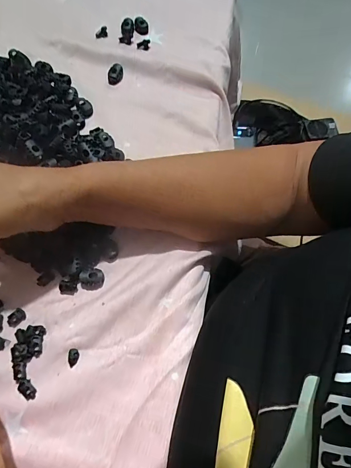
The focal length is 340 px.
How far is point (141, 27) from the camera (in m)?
0.45
